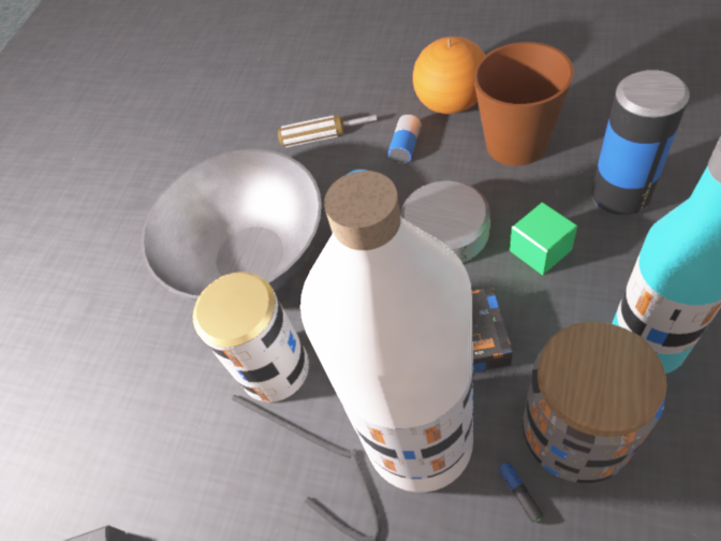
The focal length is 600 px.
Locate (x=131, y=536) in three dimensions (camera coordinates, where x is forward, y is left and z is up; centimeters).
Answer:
(49.3, 19.2, -22.2)

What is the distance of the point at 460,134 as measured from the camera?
68.0 centimetres

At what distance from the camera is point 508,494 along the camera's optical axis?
0.468 meters

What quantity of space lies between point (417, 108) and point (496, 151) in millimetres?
126

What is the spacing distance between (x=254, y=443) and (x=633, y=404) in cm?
30.5

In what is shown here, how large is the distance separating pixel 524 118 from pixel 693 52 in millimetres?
269

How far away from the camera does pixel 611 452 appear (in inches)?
15.50

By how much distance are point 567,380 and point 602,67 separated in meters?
0.460

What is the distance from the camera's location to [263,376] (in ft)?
1.604

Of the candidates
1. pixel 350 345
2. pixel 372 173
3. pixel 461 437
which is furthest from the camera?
pixel 461 437

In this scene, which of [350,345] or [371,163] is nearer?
[350,345]

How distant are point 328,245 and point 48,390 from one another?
17.51 inches

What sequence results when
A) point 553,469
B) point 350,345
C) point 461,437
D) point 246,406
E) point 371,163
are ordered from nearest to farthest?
point 350,345 → point 461,437 → point 553,469 → point 246,406 → point 371,163

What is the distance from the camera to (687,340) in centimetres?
45.1

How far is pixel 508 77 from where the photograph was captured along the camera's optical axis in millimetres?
630

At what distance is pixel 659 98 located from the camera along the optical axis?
0.484 metres

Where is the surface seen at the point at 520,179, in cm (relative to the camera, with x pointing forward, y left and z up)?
(63.2, -16.6, 9.4)

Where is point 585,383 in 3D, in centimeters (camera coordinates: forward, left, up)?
(38.5, -14.1, -7.1)

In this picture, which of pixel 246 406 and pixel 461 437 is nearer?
pixel 461 437

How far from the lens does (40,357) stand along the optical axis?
0.605 m

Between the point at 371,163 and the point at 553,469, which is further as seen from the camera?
the point at 371,163

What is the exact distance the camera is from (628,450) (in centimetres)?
39.9

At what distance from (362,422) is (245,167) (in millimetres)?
362
